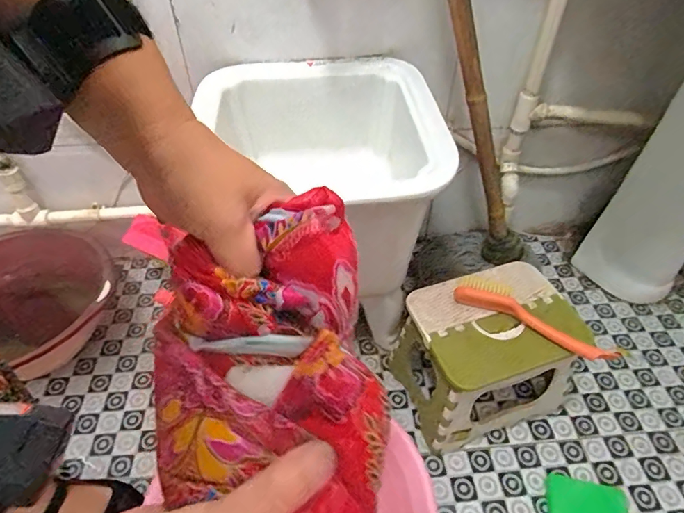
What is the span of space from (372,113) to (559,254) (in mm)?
598

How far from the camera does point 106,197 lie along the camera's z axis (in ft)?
2.890

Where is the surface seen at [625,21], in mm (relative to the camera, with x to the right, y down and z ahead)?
(512, -424, 805)

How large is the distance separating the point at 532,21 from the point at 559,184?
0.376m

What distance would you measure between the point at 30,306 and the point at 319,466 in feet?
3.100

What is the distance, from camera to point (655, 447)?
72.9 cm

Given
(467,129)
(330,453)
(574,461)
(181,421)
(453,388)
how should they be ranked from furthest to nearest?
1. (467,129)
2. (574,461)
3. (453,388)
4. (181,421)
5. (330,453)

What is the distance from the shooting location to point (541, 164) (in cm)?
93.5

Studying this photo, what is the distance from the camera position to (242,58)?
2.388 feet

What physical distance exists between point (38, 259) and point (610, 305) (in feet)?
3.908

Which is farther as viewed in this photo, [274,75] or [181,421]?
[274,75]

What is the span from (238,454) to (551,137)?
3.011 feet

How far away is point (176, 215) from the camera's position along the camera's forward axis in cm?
24.0

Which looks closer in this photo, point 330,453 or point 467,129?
point 330,453

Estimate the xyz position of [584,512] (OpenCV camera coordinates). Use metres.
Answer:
(0.355, 0.376, 0.654)

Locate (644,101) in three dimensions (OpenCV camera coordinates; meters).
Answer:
(0.611, -0.312, 0.902)

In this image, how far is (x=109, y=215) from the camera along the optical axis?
0.885 meters

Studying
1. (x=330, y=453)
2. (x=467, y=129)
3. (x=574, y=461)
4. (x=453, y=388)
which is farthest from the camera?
(x=467, y=129)

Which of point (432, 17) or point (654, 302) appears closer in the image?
point (432, 17)

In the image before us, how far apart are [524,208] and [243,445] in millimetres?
940

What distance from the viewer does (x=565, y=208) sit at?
3.319 feet

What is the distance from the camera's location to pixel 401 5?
661 millimetres

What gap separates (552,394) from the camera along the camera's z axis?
0.745 metres
